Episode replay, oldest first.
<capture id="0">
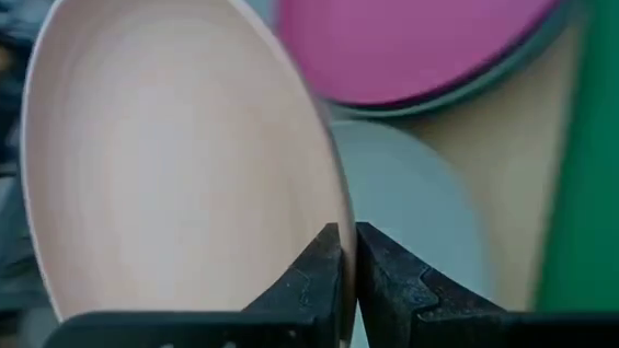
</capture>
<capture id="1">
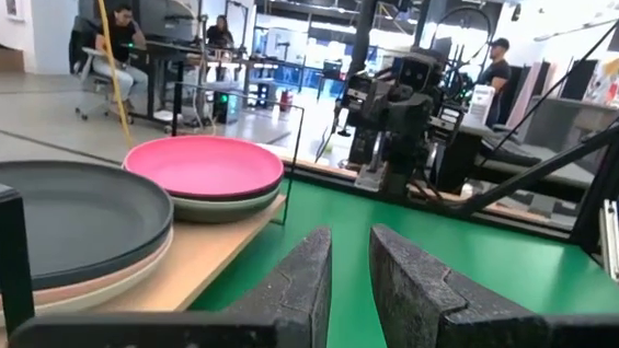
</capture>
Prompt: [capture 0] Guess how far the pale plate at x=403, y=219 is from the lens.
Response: 8.6 inches

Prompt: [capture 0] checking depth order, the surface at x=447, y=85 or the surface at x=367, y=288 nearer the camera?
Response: the surface at x=367, y=288

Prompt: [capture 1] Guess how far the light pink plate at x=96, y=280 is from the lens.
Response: 9.4 inches

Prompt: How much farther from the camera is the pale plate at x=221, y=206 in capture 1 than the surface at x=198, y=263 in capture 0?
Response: 9.1 inches

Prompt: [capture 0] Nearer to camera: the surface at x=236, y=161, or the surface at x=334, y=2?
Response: the surface at x=236, y=161

